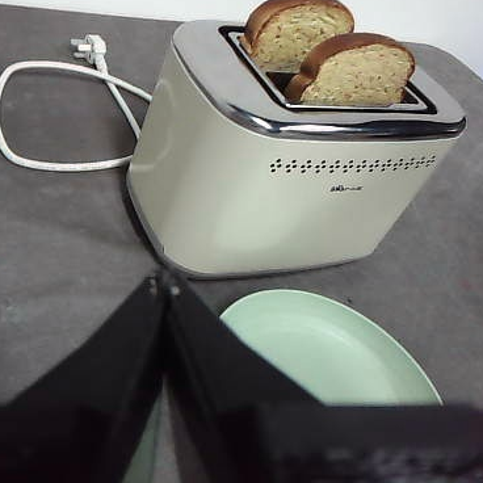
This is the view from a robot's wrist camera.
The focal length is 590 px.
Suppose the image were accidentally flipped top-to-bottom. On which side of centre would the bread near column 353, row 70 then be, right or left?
right
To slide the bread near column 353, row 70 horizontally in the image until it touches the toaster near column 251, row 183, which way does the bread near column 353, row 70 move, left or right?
left
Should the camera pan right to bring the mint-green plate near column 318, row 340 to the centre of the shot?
yes
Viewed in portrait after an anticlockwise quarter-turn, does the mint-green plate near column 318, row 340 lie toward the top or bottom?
top
